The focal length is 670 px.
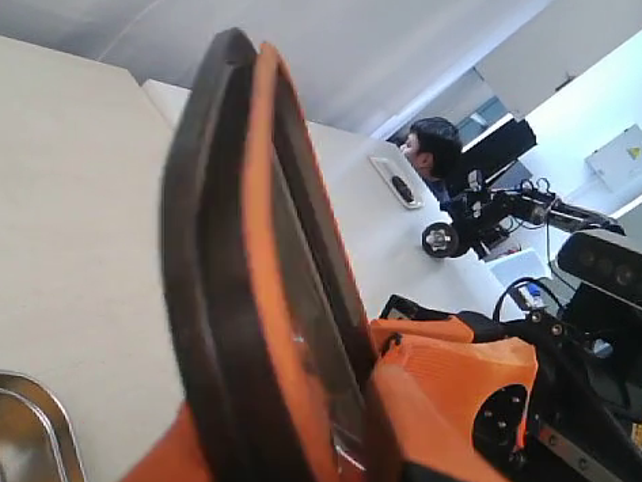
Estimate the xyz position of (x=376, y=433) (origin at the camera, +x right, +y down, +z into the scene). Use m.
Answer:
(0.009, 0.030, 0.104)

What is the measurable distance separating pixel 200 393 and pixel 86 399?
19.18 inches

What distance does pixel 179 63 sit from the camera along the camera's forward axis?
1118mm

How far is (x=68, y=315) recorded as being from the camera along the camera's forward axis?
22.17 inches

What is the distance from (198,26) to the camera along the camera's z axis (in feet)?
3.494

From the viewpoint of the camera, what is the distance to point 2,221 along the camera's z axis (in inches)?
22.55

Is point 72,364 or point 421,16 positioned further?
point 421,16

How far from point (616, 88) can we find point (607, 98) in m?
0.082

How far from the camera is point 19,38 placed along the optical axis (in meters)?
0.852

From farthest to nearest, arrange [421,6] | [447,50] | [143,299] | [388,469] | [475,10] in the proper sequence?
[447,50], [475,10], [421,6], [143,299], [388,469]

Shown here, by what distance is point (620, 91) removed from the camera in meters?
4.674

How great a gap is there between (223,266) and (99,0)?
91.2 cm

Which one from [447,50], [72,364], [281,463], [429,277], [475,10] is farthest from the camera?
[447,50]

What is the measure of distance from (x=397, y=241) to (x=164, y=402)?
1119mm

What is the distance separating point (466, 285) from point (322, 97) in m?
0.694

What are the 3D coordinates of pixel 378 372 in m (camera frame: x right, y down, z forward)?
(0.010, 0.022, 0.112)

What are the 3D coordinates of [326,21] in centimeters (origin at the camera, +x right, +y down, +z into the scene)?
(1.0, -42.9, 131.0)

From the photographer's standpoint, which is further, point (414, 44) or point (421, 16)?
point (414, 44)

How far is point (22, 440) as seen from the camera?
415 millimetres

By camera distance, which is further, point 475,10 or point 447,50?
point 447,50

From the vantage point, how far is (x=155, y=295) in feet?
2.235

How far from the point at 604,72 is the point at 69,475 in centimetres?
485.2

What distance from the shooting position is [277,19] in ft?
3.903
